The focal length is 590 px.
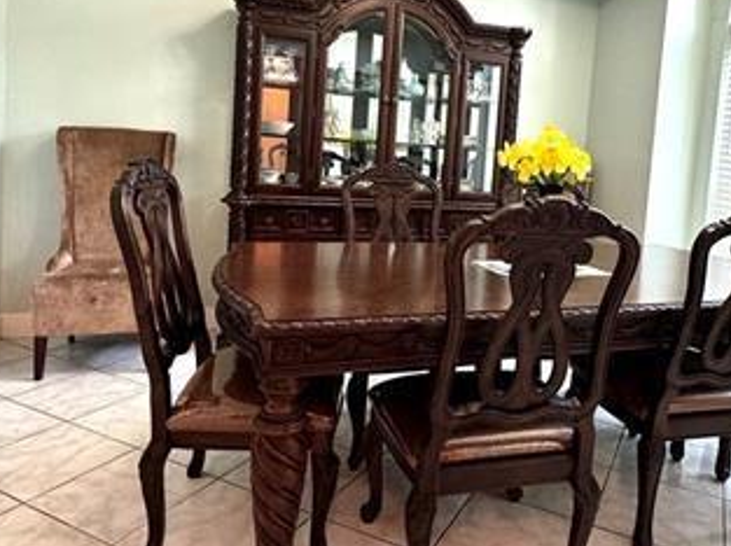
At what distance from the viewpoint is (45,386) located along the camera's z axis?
291cm

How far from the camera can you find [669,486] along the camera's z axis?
83.6 inches

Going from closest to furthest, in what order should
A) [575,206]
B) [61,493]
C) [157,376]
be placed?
[575,206], [157,376], [61,493]

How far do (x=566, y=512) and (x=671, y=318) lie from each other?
75 centimetres

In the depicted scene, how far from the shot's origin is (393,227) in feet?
8.93

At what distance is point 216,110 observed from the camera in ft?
11.4

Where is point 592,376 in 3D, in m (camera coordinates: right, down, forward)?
(0.57, 0.25, 1.44)

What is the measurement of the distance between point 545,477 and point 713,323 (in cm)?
65

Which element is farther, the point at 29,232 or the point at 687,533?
the point at 29,232

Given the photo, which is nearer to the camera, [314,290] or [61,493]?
[314,290]

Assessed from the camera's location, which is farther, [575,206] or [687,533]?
[687,533]

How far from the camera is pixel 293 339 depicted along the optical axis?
1.37 meters

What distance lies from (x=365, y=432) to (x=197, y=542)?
577mm

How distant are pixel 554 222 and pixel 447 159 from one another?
231 cm

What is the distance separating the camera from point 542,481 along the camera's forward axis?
1501mm

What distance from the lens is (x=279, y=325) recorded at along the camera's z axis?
1.35m

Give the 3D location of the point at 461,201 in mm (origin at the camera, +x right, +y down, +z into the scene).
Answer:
(596, -442, 3486)

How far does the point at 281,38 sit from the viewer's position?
3.12 meters

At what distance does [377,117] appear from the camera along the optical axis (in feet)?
10.9

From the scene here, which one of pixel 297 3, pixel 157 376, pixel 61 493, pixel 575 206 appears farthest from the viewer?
pixel 297 3

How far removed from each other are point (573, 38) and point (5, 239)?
3586 millimetres

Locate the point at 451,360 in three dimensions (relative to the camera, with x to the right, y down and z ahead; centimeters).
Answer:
(20, 18, 132)

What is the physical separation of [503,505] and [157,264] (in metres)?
1.32
